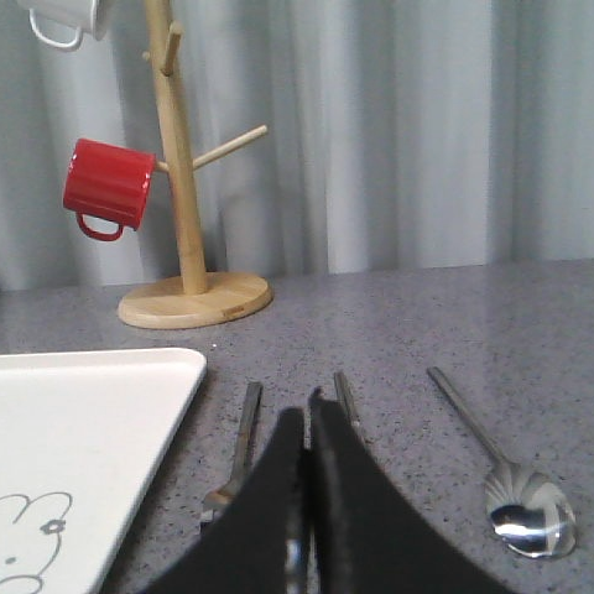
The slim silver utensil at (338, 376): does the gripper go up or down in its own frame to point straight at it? down
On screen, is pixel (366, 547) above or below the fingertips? below
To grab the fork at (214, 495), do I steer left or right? left
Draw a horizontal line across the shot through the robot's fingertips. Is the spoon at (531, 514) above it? no
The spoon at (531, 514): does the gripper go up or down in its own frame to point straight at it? down
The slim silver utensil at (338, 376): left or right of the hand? right
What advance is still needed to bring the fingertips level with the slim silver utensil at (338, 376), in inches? 10.9 inches
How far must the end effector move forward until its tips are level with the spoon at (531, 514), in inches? 4.7 inches
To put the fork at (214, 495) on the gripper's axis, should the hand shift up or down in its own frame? down
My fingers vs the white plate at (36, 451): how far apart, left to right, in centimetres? left 15.7 centimetres
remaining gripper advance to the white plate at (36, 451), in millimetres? 199 millimetres
